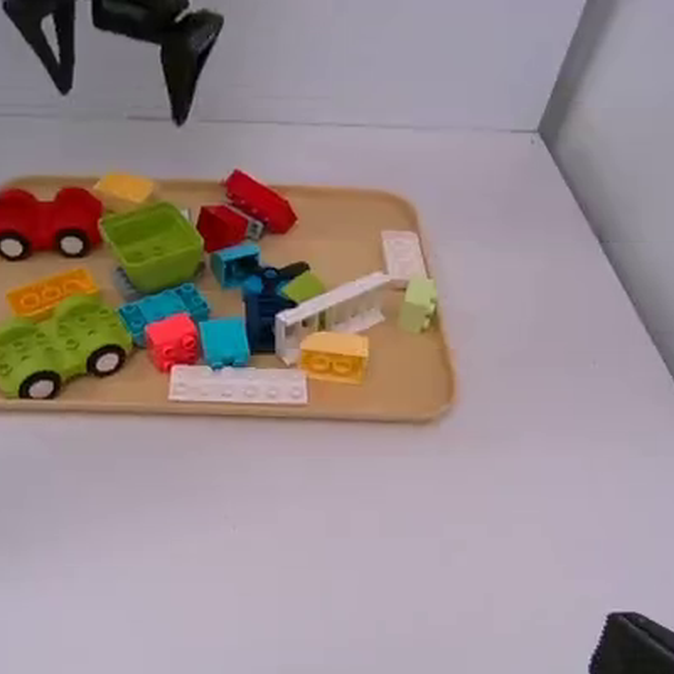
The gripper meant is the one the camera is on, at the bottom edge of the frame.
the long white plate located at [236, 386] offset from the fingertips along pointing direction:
13.9 inches
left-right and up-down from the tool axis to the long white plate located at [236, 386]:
left 1.3 inches, down 4.5 inches
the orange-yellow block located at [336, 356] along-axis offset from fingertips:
14.6 inches
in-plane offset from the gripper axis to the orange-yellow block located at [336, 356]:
right 1.5 inches, down 3.8 inches
